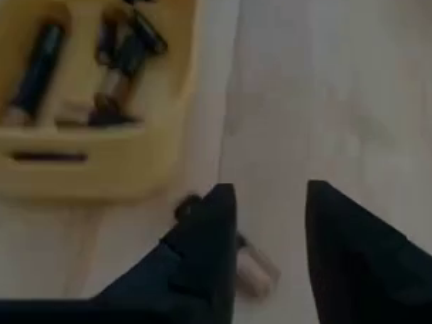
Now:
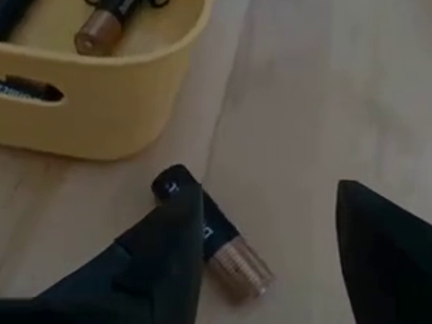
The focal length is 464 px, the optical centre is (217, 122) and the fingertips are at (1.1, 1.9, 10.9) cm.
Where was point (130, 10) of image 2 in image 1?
[136, 66]
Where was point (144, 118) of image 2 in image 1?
[158, 161]
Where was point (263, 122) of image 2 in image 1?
[258, 142]
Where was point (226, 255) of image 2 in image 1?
[241, 259]
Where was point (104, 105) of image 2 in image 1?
[126, 160]
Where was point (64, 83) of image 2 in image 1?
[93, 150]
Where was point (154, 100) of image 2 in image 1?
[164, 147]
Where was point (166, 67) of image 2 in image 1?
[169, 126]
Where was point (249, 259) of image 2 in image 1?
[260, 260]
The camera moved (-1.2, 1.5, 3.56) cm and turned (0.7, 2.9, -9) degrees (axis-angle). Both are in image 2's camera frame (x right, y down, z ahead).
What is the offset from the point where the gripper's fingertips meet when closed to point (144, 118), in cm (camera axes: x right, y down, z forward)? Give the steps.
Match in image 1: (158, 161)
Lens distortion: small
Corrected for the turn = (158, 161) rotated by (-0.7, -2.9, 9) degrees = (128, 155)
Disparity in y = 155 − 118 = 37 px
Pixels from centre = 155 − 122 = 33 px
Depth = (focal length × move down − pixels from centre × move ahead) / disparity = (464 × 1.5 − 33 × 3.56) / 37 = (696 − 117.48) / 37 = 578.52 / 37 = 15.6 cm
Right of the camera = (x − centre x) × depth / focal length = (144 − 217) × 15.6 / 464 = -2.5 cm
Down from the camera = (y − centre y) × depth / focal length = (118 − 122) × 15.6 / 464 = -0.1 cm
From the fingertips = (right, down, depth) − fingertips = (-2.5, -0.1, 15.6) − (1.1, 1.9, 10.9) = (-3.6, -2.0, 4.7) cm
Would closing now pinch that exact spot? no
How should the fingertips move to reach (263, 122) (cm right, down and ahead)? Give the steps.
Match in image 1: (258, 142)
Lens distortion: small
Corrected for the turn = (258, 142) rotated by (-0.7, -2.9, 9) degrees = (230, 152)
Disparity in x = 230 − 263 = -33 px
Pixels from centre = 230 − 217 = 13 px
Depth = (focal length × move right − pixels from centre × move ahead) / disparity = (464 × (-1.2) − 13 × 3.56) / (-33) = (-556.8 − 46.28) / (-33) = -603.08 / (-33) = 18.3 cm
Right of the camera = (x − centre x) × depth / focal length = (263 − 217) × 18.3 / 464 = 1.8 cm
Down from the camera = (y − centre y) × depth / focal length = (122 − 122) × 18.3 / 464 = 0.0 cm
From the fingertips = (right, down, depth) − fingertips = (1.8, 0.0, 18.3) − (1.1, 1.9, 10.9) = (0.7, -1.9, 7.4) cm
Would closing now pinch that exact spot? no
